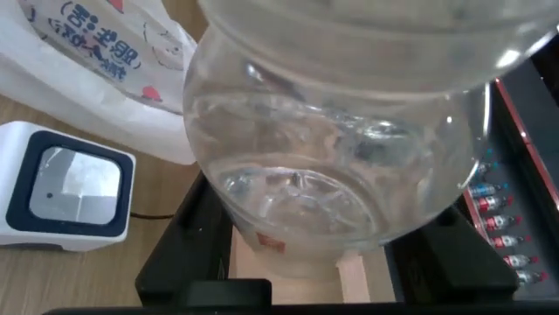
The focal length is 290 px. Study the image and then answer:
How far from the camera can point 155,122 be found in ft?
1.18

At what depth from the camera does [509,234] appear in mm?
1745

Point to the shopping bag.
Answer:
(96, 60)

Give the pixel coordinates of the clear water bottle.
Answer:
(340,157)

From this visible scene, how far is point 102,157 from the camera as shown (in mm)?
301

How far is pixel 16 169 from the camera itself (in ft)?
0.78

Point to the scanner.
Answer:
[71,189]

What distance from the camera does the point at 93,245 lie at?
298mm
